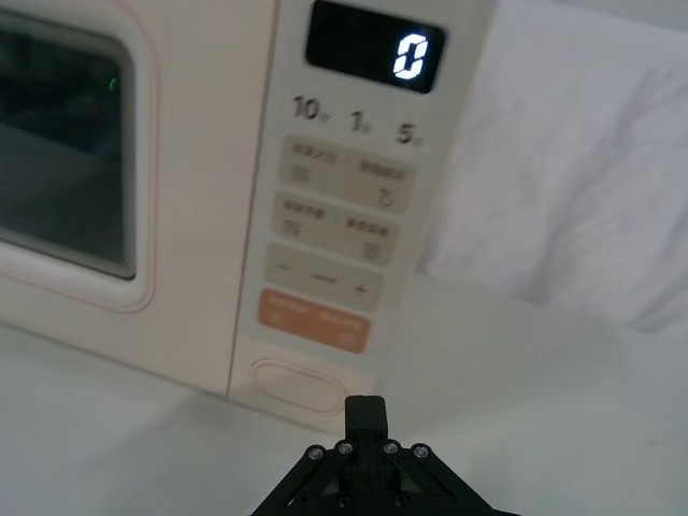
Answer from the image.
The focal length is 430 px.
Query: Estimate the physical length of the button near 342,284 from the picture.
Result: Roughly 58 mm.
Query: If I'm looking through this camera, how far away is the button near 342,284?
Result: Depth: 206 mm.
